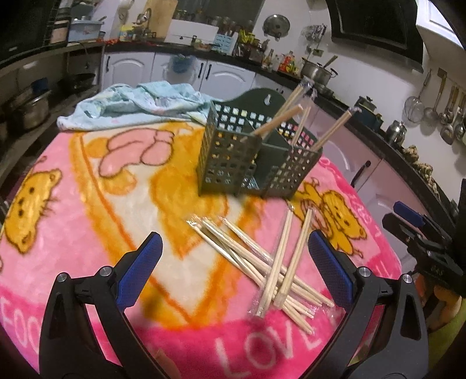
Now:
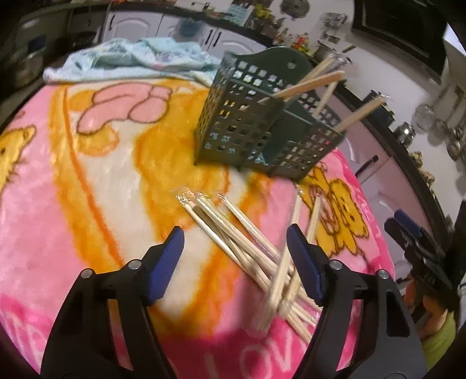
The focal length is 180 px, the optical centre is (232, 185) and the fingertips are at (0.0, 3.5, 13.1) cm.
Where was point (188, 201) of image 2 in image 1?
[196, 224]
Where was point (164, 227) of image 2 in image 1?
[180, 245]
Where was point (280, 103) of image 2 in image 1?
[258, 139]
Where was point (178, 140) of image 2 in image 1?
[184, 177]
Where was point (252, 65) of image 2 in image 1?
[234, 108]
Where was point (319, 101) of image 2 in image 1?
[298, 125]
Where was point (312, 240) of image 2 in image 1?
[302, 247]
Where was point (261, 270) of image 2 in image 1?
[257, 272]
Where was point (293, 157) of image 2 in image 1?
[280, 179]
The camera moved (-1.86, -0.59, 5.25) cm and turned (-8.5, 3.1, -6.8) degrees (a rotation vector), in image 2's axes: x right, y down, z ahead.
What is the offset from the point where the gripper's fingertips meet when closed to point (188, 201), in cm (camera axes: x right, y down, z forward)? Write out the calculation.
In image 1: (196, 224)
Lens distortion: small
Without the rotation = (196, 224) rotated by (8.5, -3.1, 6.8) degrees = (184, 192)
Parallax in y = 192 − 201 = -9 px, too small to triangulate
Depth by eye ≈ 17.3 cm
Right of the camera ≈ -4.4 cm
Down from the camera ≈ 1.6 cm
Offset = (right, down, depth) − fingertips = (-4.4, 1.6, 17.3) − (0.0, 3.5, 13.1) = (-4.4, -1.9, 4.2) cm
Would the fingertips close on that exact spot? no
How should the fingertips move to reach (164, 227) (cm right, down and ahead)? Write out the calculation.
In image 1: (180, 245)
Lens distortion: too large to triangulate
Depth by eye ≈ 14.8 cm
Right of the camera ≈ -6.0 cm
Down from the camera ≈ 3.7 cm
Offset = (right, down, depth) − fingertips = (-6.0, 3.7, 14.8) − (0.0, 3.5, 13.1) = (-6.0, 0.2, 1.7) cm
Would the fingertips close on that exact spot? no
